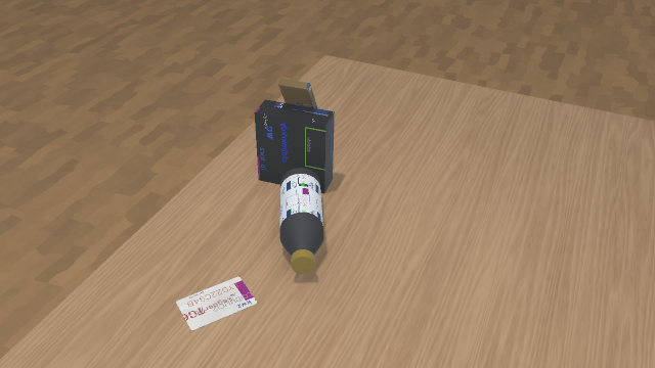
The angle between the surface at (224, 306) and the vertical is 90°.
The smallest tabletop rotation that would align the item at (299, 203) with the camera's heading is 4°.
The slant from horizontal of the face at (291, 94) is 59°.
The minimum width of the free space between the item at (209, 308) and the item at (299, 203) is 5.8cm.
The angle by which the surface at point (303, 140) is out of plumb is 0°.
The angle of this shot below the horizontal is 36°.
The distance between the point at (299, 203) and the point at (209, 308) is 18.0cm.
